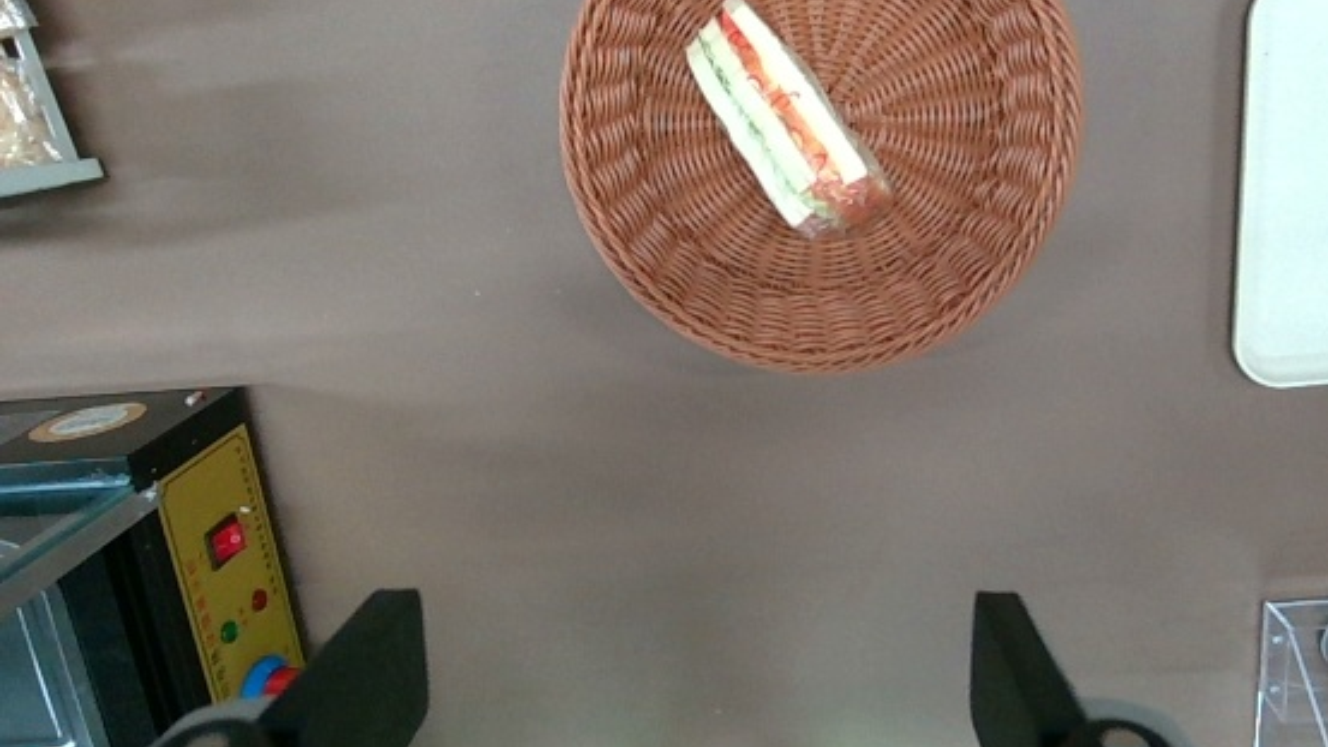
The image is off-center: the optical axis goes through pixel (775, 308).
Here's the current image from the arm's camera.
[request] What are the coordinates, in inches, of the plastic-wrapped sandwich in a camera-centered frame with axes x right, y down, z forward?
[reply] (1.0, -2.5, 18.1)
